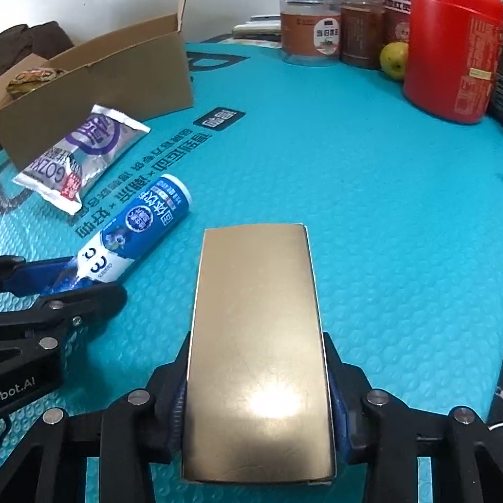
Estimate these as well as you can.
3 inches wide hole, the gold box pass or not
Write 1 for yes and 0 for no. 1
Can you tell how far the gold box is from the camera? Roughly is fine. 4 inches
